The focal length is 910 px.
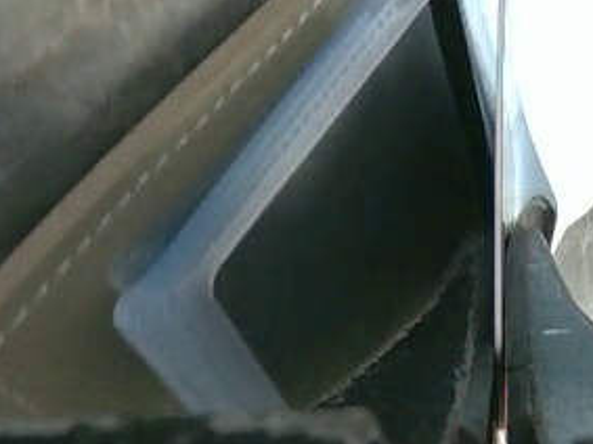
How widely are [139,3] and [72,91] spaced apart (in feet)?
0.04

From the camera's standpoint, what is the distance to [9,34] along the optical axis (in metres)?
0.10

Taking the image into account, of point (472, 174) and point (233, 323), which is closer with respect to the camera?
point (233, 323)

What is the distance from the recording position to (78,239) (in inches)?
4.18

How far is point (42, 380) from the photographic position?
108 mm

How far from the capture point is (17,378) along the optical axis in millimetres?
107

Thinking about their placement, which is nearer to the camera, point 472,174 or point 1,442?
point 1,442

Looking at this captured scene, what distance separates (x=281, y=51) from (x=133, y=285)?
3.3cm

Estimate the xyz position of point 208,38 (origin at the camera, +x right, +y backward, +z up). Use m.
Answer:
(-0.010, -0.111, 0.022)

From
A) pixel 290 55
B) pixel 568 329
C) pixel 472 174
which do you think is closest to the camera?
pixel 568 329

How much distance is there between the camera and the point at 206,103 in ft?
0.37

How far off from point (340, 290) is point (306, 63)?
0.03m

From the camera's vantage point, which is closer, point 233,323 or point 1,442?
point 1,442

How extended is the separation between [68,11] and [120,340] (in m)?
0.04

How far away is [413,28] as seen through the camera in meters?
0.12

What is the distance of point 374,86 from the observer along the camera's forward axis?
0.396 ft

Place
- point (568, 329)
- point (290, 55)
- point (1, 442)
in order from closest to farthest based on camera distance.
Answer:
1. point (1, 442)
2. point (568, 329)
3. point (290, 55)

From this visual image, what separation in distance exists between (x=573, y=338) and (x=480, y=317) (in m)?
0.01

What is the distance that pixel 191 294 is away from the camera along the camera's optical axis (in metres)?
0.10

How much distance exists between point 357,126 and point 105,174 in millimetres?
32

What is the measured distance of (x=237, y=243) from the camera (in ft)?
0.36

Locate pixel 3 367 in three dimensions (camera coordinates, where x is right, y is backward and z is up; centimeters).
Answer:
(-2.9, -10.6, -1.5)

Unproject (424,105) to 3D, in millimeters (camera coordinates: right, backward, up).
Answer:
(19, -131, 17)
